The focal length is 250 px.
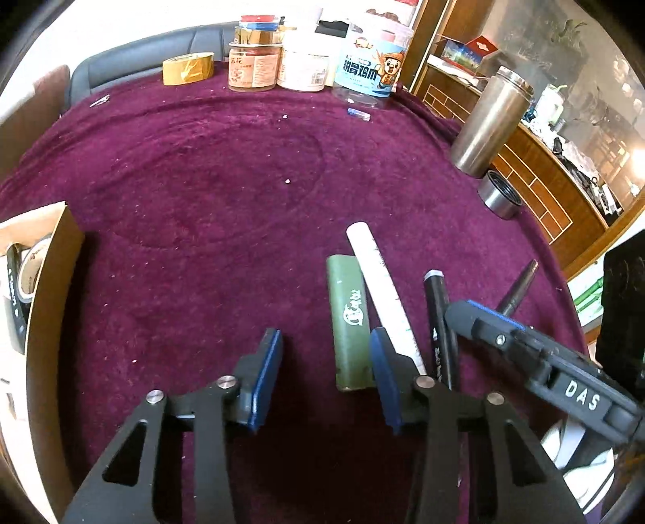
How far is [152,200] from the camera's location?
159mm

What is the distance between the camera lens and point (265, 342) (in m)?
0.106

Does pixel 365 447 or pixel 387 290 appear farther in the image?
pixel 387 290

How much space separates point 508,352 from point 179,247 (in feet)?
0.665

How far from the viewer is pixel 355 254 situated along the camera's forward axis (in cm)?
16.3

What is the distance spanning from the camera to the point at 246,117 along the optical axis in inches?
9.83

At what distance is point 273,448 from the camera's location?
99 mm

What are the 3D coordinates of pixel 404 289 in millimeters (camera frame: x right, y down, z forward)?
(56, 12, 166)

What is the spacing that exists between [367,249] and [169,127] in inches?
10.77

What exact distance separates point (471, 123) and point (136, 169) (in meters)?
0.407

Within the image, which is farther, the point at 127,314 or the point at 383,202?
the point at 383,202

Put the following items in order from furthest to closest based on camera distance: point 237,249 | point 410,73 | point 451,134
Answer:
point 410,73
point 451,134
point 237,249

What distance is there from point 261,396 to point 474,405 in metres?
0.075

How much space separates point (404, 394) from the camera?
0.074 meters

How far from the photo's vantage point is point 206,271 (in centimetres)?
14.1

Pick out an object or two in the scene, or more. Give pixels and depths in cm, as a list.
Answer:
- tabletop [201,169]: 18.7 cm

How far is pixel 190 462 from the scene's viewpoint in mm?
83

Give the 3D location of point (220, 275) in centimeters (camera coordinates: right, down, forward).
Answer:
(-6.3, 0.2, 14.2)
